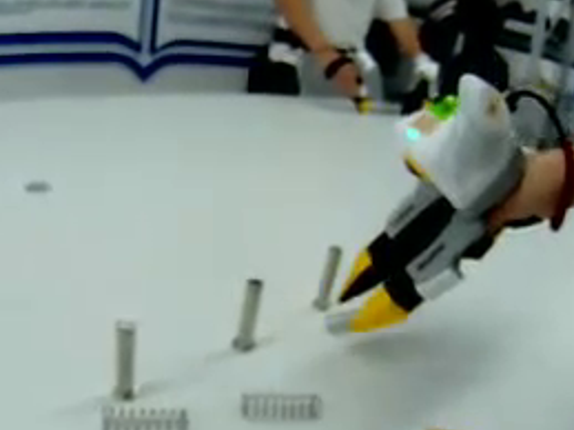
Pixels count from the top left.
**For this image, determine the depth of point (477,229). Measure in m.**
Around 0.303 metres

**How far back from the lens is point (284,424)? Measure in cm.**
Around 28.5 centimetres

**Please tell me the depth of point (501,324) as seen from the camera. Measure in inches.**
Around 17.5 inches

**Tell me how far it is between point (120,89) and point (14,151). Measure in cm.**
Around 177.2 centimetres

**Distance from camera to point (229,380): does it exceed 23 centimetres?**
Yes

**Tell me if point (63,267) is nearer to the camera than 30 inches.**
Yes

